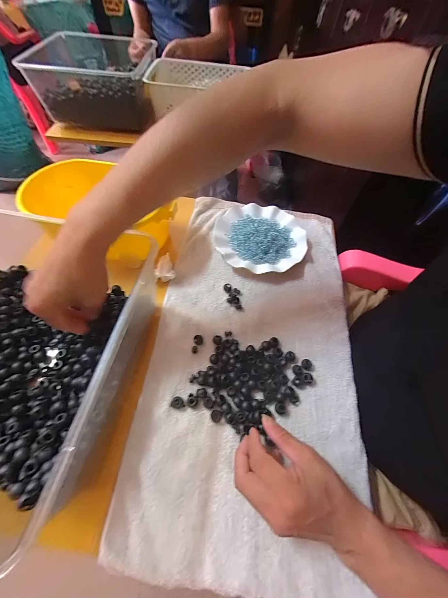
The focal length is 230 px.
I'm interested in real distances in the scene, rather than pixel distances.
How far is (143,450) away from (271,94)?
40.9cm

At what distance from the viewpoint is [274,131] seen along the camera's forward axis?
23.2cm

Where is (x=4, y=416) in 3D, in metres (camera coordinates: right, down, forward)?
(-0.269, 0.144, 0.287)

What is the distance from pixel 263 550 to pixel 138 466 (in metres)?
0.165

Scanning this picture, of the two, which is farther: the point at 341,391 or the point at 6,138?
the point at 6,138

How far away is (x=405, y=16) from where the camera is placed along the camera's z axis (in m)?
0.482

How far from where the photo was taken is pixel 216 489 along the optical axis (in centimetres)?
27.6

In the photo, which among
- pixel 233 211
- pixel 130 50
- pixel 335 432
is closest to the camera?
pixel 335 432

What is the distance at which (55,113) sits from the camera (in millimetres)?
668

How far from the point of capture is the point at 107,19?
4.121 ft

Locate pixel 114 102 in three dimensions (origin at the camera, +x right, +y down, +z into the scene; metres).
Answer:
(-0.293, -0.528, 0.628)

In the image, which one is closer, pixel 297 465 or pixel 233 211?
pixel 297 465

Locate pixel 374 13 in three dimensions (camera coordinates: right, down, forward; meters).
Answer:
(0.403, -0.761, 0.625)

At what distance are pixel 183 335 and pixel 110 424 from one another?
148mm

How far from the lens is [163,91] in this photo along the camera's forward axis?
638 millimetres

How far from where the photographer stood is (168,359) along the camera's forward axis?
0.349 meters

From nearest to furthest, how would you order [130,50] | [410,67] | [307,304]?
[410,67], [307,304], [130,50]

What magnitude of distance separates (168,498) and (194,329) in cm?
21.0

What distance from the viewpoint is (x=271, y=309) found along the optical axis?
405mm

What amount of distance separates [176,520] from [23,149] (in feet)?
5.207

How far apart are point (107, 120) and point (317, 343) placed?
83.3cm

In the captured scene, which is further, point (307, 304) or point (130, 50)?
point (130, 50)

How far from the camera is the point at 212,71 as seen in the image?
751 millimetres
